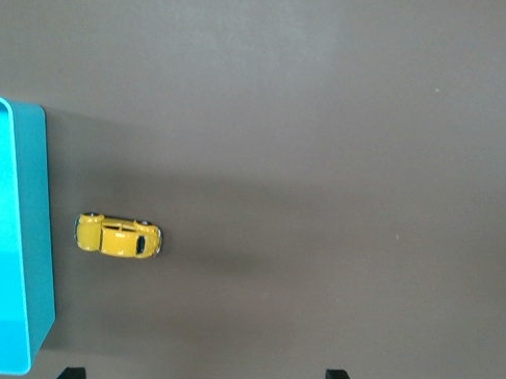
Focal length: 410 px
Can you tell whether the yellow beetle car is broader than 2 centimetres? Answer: yep
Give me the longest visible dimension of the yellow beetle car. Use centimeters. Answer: 11.0
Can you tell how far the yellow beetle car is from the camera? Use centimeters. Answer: 50.5
